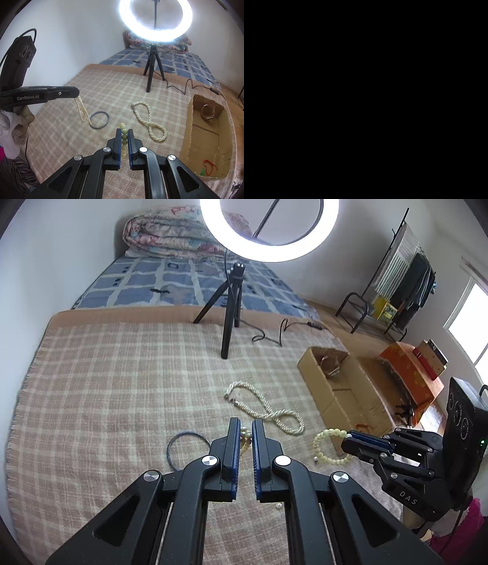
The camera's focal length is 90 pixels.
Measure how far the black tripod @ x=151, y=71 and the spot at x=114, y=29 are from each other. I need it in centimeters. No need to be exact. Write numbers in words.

Seventy-seven centimetres.

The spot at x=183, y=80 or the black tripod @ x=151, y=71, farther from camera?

The spot at x=183, y=80.

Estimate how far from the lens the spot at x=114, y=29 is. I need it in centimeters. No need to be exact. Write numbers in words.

Seventy-two centimetres.

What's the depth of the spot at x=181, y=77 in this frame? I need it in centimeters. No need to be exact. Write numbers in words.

Forty-four centimetres.

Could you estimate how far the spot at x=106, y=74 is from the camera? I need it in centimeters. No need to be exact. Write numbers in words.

Fifty-one centimetres.

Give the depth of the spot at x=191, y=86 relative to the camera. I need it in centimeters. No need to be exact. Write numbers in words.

Thirty-eight centimetres.

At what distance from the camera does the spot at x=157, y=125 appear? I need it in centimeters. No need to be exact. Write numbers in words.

Twenty-six centimetres.

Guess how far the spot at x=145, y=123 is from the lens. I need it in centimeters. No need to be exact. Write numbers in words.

Twenty-eight centimetres.

